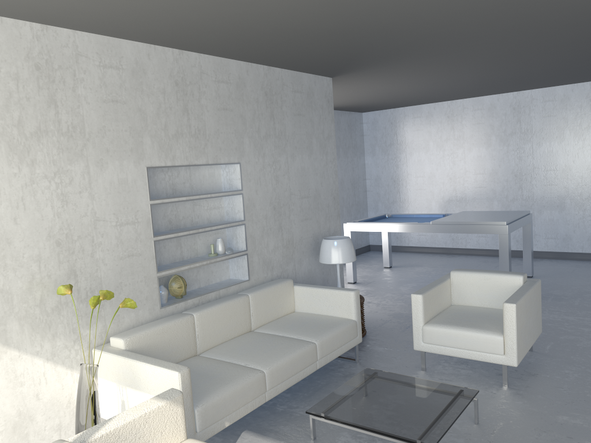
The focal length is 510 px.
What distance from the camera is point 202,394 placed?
285 cm

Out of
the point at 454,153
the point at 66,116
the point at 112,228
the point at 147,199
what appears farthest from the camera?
the point at 454,153

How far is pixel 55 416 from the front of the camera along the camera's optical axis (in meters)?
2.96

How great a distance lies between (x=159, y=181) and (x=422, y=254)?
231 inches

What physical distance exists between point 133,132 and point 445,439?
2.69 meters

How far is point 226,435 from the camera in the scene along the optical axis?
3135 mm

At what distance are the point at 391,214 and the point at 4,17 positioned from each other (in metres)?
5.75

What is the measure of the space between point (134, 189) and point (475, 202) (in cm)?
617

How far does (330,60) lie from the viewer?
4.41 metres

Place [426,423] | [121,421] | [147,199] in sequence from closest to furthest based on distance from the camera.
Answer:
[121,421]
[426,423]
[147,199]

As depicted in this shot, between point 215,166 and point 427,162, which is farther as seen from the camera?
point 427,162

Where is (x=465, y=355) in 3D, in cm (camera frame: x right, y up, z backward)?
(121, -95, -366)

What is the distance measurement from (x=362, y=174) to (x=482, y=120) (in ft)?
7.24

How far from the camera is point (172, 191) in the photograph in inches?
154

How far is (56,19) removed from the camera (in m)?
2.83

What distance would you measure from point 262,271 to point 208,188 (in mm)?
854

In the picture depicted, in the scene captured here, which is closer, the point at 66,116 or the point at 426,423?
the point at 426,423

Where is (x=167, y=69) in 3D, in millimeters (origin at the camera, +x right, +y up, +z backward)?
(-899, 1069, -3597)

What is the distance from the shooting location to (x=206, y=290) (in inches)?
158

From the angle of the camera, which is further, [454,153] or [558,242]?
[454,153]

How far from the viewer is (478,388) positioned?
11.6 feet

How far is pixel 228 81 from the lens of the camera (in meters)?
4.09

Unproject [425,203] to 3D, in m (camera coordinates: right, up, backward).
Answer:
(2.20, 0.30, -8.64)
